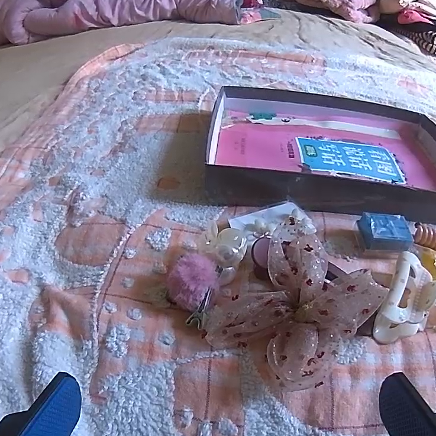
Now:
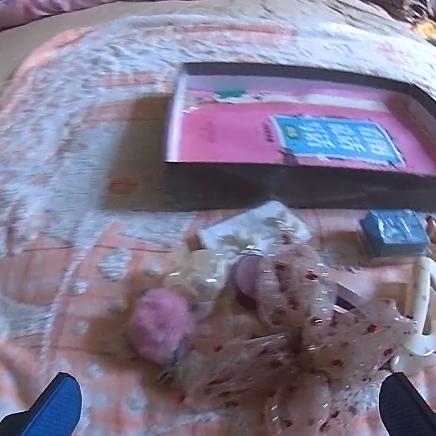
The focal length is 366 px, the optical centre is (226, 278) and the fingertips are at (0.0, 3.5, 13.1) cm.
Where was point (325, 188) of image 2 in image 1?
[332, 194]
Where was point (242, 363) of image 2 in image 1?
[252, 310]
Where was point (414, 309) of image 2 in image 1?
[393, 288]
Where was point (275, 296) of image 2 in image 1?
[281, 262]
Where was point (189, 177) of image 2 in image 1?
[221, 179]
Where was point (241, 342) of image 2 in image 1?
[253, 294]
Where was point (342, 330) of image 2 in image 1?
[329, 291]
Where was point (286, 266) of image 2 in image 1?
[291, 243]
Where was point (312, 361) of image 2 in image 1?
[305, 315]
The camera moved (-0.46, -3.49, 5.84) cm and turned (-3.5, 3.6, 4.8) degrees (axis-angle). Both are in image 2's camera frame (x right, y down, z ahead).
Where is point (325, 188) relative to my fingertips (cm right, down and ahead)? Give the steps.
In image 1: (332, 194)
Lens distortion: small
With the camera's turn undone = (332, 194) rotated by (3.5, -3.6, -4.8) degrees = (301, 164)
Disparity in x = 301 - 325 = -24 px
Pixels from centre = 301 - 226 = 75 px
Depth = (focal length * move right - pixels from centre * move ahead) / disparity = (366 * (-0.46) - 75 * 5.84) / (-24) = (-168.36 - 438) / (-24) = -606.36 / (-24) = 25.3 cm
Right of the camera: about 7.2 cm
Down from the camera: about -6.5 cm
From the fingertips = (right, down, depth) - fingertips = (7.2, -6.5, 25.3) - (0.0, 3.5, 13.1) = (7.2, -10.0, 12.2) cm
Would closing now pinch that exact spot? no
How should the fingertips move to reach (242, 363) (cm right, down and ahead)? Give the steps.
In image 1: (252, 310)
Lens distortion: small
With the camera's turn undone = (252, 310) rotated by (3.5, -3.6, -4.8) degrees = (231, 286)
Disparity in y = 286 - 363 = -77 px
Pixels from centre = 286 - 278 = 8 px
Depth = (focal length * move down - pixels from centre * move ahead) / disparity = (366 * (-3.49) - 8 * 5.84) / (-77) = (-1277.34 - 46.72) / (-77) = -1324.06 / (-77) = 17.2 cm
Right of the camera = (x - centre x) * depth / focal length = (242 - 226) * 17.2 / 366 = 0.8 cm
Down from the camera = (y - centre y) * depth / focal length = (363 - 278) * 17.2 / 366 = 4.0 cm
From the fingertips = (right, down, depth) - fingertips = (0.8, 4.0, 17.2) - (0.0, 3.5, 13.1) = (0.8, 0.5, 4.1) cm
Would closing now pinch that exact spot? no
